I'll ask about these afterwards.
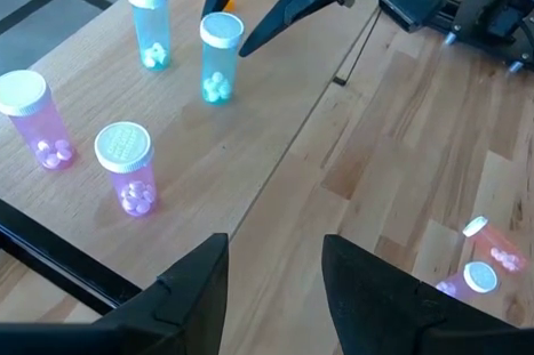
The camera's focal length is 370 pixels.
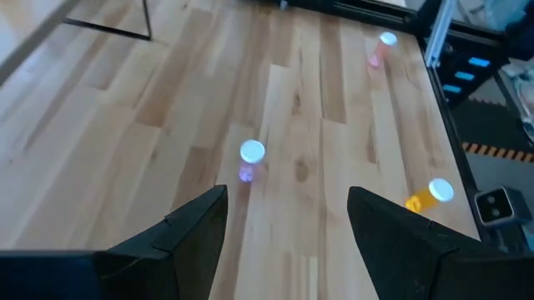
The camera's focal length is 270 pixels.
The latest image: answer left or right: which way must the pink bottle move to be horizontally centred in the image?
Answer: left
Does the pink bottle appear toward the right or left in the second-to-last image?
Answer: left
